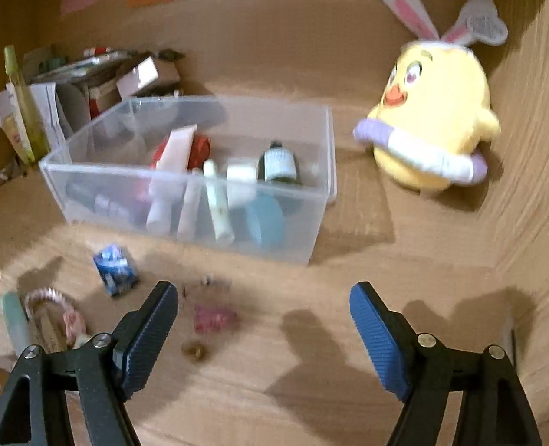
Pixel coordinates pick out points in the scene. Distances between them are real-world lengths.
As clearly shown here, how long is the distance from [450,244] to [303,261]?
158 mm

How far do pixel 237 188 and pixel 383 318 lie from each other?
0.369 ft

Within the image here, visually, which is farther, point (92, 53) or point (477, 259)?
point (92, 53)

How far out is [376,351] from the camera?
0.083 metres

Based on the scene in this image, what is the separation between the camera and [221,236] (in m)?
0.202

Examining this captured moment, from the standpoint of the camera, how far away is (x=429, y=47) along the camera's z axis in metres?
0.202

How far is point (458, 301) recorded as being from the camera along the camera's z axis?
0.598 feet

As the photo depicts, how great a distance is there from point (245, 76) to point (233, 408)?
397 millimetres

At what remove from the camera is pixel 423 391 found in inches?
2.01

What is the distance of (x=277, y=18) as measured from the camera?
0.289m

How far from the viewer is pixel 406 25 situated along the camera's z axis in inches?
9.69

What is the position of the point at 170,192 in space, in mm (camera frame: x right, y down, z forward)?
(-71, -21, 175)

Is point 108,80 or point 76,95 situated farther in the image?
point 108,80

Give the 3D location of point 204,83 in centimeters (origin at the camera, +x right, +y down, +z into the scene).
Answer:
(-10.8, -21.7, 37.0)

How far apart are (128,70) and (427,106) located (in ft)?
1.227

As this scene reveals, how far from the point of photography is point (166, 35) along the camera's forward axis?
31.8 centimetres

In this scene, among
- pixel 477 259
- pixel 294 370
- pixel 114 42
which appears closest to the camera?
pixel 294 370
